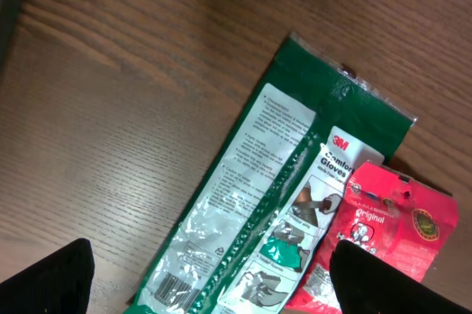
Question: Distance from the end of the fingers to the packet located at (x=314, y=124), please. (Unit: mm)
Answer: 189 millimeters

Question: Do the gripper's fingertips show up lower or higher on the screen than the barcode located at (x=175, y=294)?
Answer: Higher

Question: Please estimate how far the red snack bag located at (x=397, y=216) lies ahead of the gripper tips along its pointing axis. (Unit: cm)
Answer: 13.0 centimeters

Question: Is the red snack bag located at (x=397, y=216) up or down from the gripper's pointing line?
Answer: Down

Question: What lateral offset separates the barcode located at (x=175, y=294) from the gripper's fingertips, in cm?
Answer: 3.3 centimeters to the left

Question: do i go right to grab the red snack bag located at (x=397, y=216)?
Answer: Yes

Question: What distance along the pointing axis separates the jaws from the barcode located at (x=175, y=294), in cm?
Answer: 12.0 centimeters

